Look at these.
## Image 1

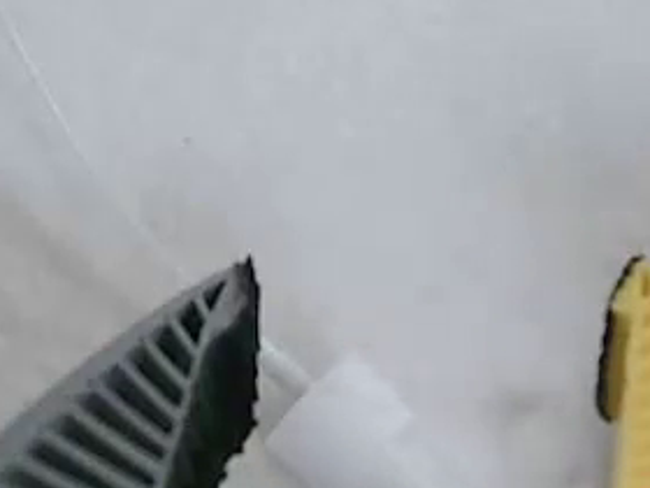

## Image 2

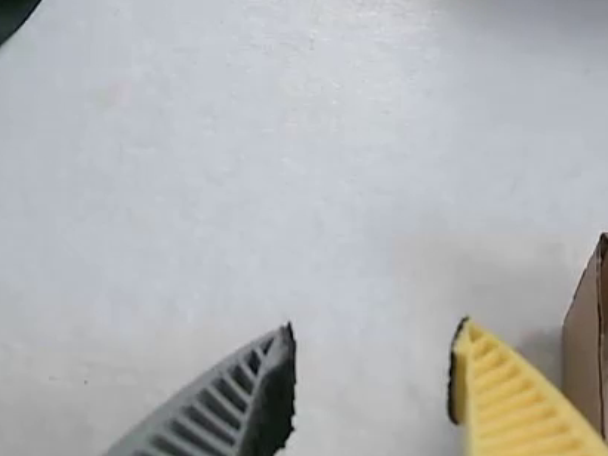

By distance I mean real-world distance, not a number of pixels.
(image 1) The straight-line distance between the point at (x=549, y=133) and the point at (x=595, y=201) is 20 millimetres.
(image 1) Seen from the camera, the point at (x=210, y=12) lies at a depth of 257 millimetres.
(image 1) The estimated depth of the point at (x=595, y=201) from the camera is 238 millimetres.
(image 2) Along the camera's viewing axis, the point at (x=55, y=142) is 352 millimetres out.
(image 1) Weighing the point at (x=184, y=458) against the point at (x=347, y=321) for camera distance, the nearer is the point at (x=184, y=458).
